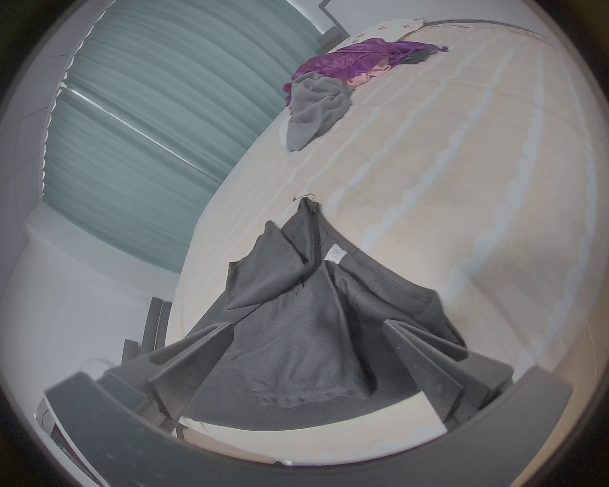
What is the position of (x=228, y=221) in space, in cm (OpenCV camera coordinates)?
(-24.7, -7.3, 50.7)

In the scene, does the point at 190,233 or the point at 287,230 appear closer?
the point at 287,230

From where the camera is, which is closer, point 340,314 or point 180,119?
point 340,314

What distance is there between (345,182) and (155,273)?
290.2 centimetres

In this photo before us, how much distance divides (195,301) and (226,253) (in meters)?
0.207

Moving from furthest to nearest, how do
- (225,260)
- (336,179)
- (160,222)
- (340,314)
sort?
(160,222) > (225,260) > (336,179) > (340,314)

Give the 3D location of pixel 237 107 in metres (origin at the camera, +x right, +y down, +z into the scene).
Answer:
(-0.569, -1.159, 1.105)

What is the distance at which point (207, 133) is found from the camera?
1.160 metres

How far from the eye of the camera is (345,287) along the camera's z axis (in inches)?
5.54

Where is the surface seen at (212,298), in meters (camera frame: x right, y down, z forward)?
(-0.213, 0.127, 0.344)

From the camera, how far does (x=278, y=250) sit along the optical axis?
0.229m

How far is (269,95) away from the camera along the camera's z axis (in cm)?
111.7

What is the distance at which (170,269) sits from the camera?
2.111 m

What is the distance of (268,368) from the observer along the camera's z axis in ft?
0.489

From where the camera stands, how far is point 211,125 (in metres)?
1.126

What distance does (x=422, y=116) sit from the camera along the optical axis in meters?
0.155

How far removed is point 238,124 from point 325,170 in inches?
57.50

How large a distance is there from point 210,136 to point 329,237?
1617mm

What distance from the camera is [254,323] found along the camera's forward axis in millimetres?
201

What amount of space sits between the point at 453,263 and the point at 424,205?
0.189ft

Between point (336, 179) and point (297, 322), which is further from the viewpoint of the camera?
point (336, 179)

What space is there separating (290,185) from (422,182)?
0.230 metres

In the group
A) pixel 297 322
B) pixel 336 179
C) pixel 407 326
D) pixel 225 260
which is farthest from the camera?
pixel 225 260
